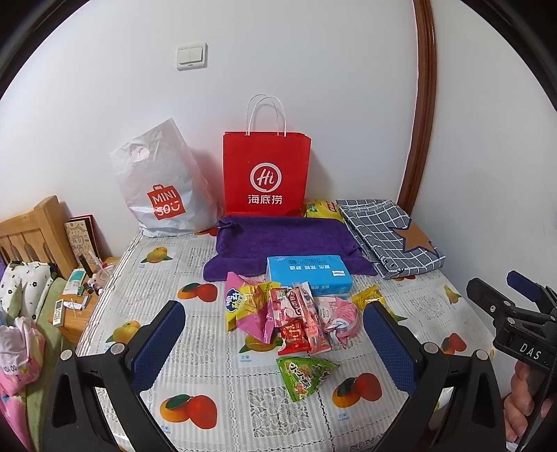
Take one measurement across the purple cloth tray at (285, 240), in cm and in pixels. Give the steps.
Physical size ≈ 34.9 cm
Edge pixels: (215, 249), (358, 244)
Size in pixels = √((358 - 215)² + (249 - 244)²) = 143 px
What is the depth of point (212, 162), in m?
0.61
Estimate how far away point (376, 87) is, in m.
0.52
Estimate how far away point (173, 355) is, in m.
0.28
